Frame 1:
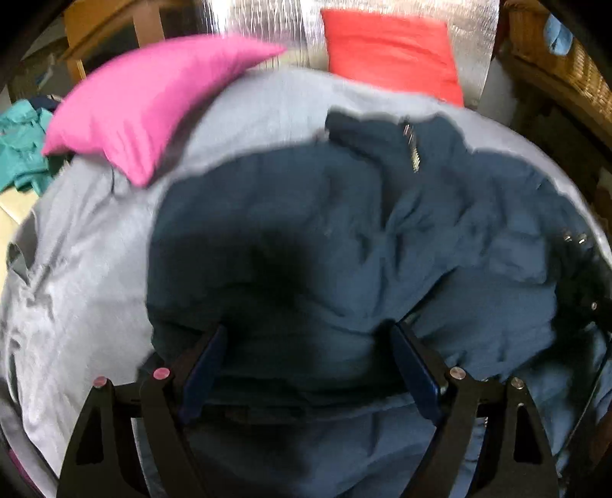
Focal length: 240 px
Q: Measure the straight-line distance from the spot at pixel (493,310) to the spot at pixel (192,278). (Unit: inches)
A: The distance is about 6.3 inches.
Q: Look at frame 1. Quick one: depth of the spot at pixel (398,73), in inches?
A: Estimated at 16.3 inches.
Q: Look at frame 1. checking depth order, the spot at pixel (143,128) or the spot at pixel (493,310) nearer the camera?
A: The spot at pixel (493,310) is nearer the lens.
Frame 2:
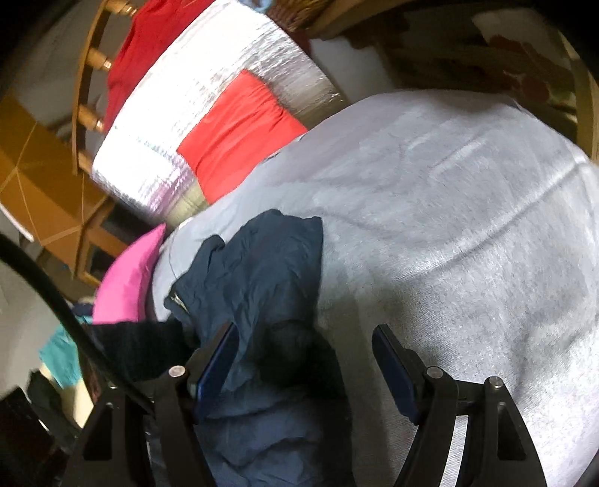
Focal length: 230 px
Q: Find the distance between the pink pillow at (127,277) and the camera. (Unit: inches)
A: 20.2 inches from the camera.
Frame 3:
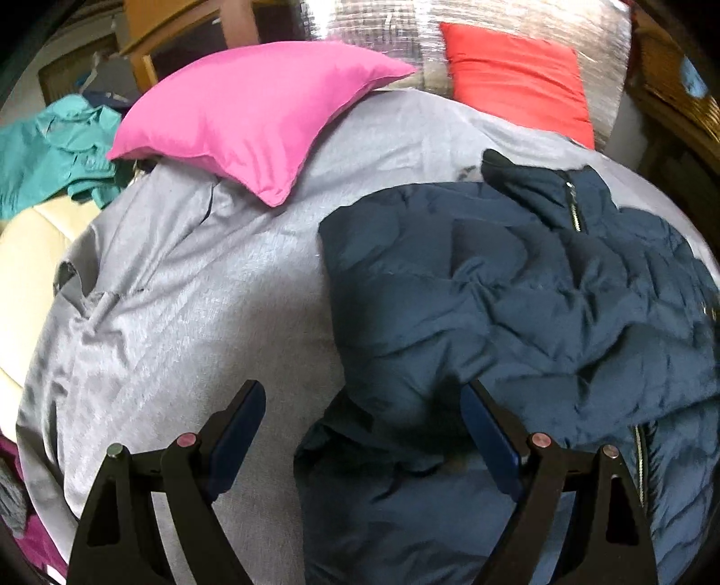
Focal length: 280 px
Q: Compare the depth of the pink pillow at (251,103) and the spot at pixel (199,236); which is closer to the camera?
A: The pink pillow at (251,103) is closer to the camera.
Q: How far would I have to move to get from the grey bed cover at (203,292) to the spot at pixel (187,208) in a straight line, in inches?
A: About 7.4 inches.
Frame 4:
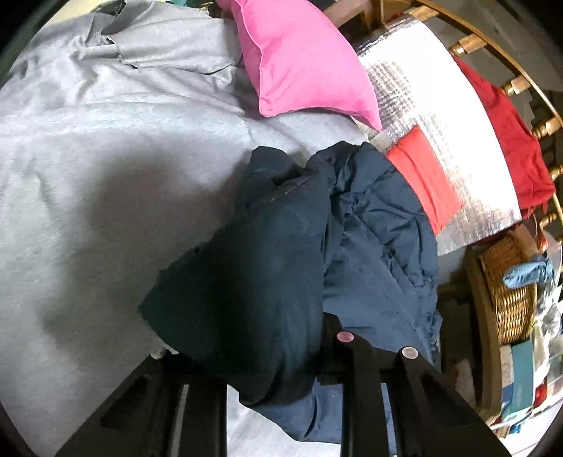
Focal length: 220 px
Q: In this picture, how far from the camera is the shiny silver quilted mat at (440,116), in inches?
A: Maybe 22.0 inches.
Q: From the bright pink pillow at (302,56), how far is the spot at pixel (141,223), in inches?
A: Looks like 11.4 inches.
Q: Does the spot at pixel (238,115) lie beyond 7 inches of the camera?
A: yes
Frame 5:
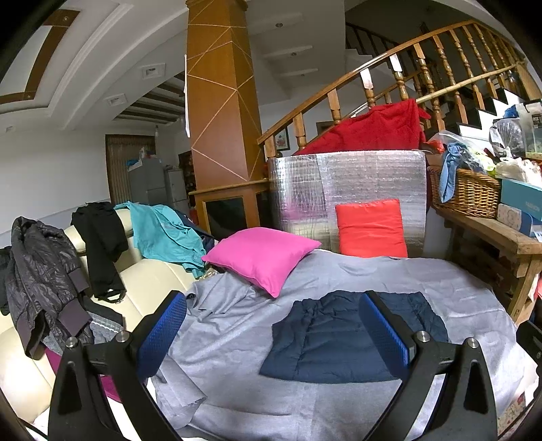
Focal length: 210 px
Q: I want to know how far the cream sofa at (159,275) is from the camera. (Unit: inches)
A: It's roughly 28.7 inches from the lens.
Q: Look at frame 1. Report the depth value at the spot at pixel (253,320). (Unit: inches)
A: Its depth is about 4.3 inches.
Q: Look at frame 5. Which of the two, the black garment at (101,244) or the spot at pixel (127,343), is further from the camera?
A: The black garment at (101,244) is more distant.
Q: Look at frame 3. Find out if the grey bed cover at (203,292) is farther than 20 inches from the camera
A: no
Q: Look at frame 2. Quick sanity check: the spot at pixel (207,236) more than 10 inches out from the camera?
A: yes
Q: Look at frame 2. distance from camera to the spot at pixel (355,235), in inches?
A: I'd say 9.2 inches.
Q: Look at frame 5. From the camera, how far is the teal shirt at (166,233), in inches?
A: Its depth is about 35.8 inches.
